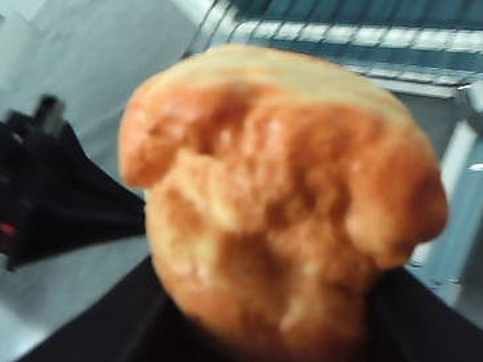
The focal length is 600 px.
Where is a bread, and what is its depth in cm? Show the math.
Position in the image: (281, 201)
Edges: (126, 109), (380, 272)
Size in the image = √((380 − 126)² + (272 − 109)²) = 302 px
Real size ≈ 4.3 cm
Depth = focal length × real size / size in the image = 600 × 4.3 / 302 = 8.5 cm
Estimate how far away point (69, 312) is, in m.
0.518
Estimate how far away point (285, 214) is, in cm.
8.0
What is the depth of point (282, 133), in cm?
8.0
